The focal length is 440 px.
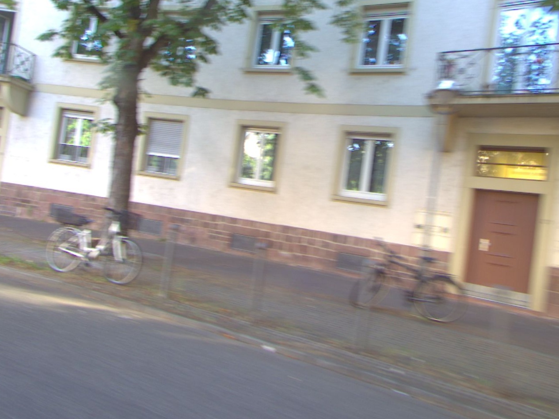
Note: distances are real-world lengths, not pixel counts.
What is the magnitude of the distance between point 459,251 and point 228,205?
600cm

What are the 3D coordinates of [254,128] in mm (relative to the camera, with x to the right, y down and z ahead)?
(-657, -2103, 11865)

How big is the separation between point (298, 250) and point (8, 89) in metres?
9.71

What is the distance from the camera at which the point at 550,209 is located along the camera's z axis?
8.11 meters

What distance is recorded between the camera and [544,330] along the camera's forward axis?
23.2ft

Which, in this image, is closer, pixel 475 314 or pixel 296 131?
pixel 475 314

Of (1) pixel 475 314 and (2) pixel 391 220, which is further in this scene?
(2) pixel 391 220

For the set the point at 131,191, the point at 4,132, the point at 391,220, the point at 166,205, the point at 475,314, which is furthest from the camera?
the point at 4,132

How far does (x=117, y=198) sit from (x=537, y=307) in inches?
334

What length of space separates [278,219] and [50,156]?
757 cm

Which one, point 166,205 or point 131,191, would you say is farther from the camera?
point 166,205

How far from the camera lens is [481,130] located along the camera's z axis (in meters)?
8.94

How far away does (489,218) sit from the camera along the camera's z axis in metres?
8.94

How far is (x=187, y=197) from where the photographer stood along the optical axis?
12.4m

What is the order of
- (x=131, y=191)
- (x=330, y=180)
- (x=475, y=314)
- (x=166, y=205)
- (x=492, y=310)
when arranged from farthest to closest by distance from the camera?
(x=166, y=205) > (x=330, y=180) > (x=131, y=191) > (x=492, y=310) > (x=475, y=314)

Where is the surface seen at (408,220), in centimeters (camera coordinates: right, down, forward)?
(290, 25, 965)

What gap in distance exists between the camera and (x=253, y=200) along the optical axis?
11580 millimetres

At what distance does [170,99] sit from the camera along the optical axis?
12701 millimetres

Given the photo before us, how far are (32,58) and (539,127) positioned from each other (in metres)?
14.3

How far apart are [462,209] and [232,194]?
5859mm

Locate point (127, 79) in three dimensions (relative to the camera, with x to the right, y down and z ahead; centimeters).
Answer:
(-267, -222, 790)

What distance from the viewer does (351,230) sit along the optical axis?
10.3 meters

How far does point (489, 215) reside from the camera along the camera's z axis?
29.4 feet
